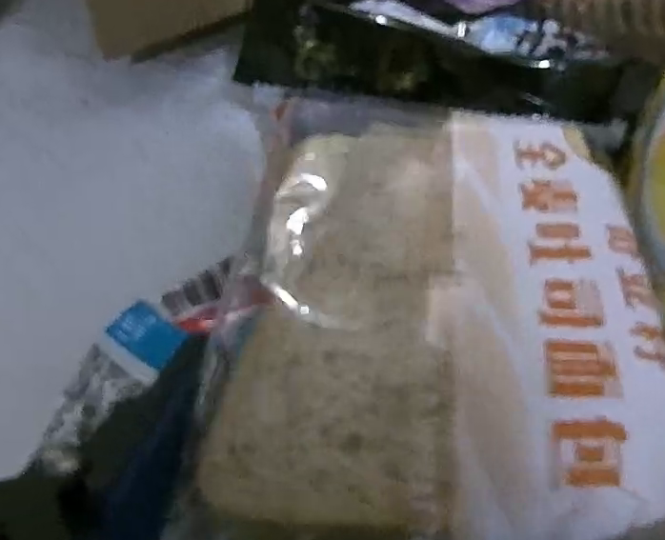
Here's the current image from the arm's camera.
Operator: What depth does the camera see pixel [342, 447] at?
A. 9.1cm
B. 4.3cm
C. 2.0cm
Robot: A. 9.1cm
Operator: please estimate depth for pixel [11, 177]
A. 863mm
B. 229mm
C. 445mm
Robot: B. 229mm
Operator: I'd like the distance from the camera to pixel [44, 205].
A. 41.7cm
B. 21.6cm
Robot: B. 21.6cm
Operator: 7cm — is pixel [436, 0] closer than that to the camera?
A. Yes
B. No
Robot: B. No
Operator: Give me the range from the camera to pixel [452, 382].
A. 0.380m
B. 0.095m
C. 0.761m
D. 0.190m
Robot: B. 0.095m
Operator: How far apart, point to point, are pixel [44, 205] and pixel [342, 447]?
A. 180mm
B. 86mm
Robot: A. 180mm
